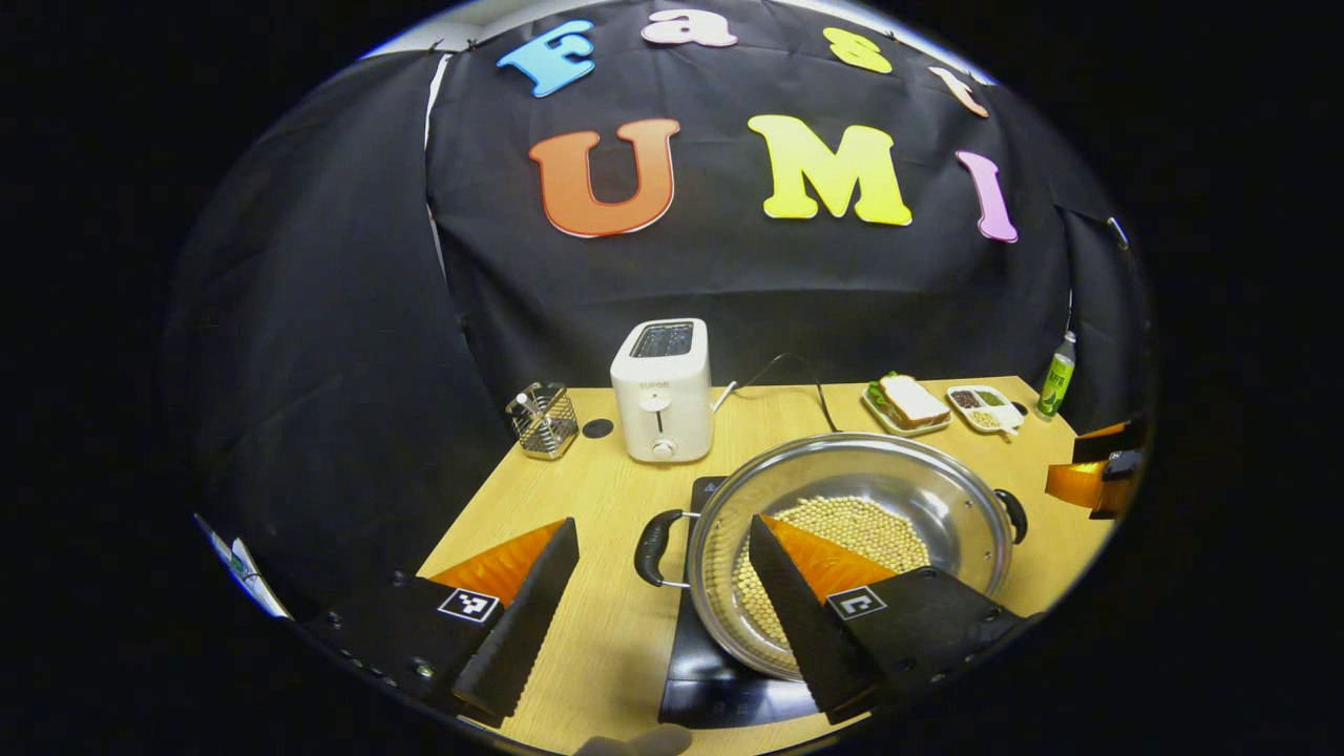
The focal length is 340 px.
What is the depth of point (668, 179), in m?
0.51
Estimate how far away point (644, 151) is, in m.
0.48
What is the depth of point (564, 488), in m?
0.40
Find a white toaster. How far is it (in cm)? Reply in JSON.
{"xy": [659, 365], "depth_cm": 39.0}
